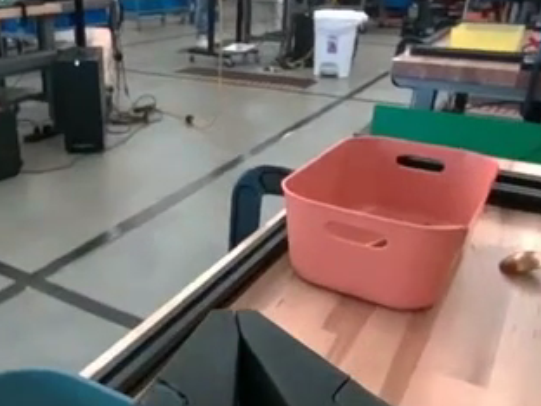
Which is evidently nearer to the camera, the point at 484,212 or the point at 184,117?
the point at 484,212

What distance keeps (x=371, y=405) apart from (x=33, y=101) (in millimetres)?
4318

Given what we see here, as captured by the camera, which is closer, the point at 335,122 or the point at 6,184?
the point at 6,184

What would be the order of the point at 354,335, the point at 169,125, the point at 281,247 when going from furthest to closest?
the point at 169,125
the point at 281,247
the point at 354,335

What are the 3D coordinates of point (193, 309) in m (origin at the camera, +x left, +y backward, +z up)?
(0.057, -0.406, -0.078)

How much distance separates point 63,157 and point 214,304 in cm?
320.5

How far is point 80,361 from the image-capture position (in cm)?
163.1

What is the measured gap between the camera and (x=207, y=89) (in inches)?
201.50

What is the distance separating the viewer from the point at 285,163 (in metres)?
3.418

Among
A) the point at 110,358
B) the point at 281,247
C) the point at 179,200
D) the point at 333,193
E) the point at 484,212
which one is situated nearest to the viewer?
the point at 110,358

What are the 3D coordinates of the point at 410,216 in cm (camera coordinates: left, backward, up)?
(-13.8, -59.5, -1.4)

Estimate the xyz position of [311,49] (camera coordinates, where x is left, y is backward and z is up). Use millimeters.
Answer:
(-374, -5744, 1501)

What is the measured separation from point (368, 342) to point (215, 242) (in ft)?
6.716

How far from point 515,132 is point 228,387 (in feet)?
5.049

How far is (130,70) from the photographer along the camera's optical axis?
214.97 inches

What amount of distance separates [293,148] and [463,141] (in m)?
2.141

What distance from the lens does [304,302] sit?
449 mm

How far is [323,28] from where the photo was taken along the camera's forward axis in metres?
5.404

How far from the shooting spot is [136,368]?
0.340 metres

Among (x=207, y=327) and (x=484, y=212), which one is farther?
(x=484, y=212)

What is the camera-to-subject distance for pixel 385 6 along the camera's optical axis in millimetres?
6222

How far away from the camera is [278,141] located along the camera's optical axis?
3.803 meters

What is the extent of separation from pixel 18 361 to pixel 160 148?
7.009 ft
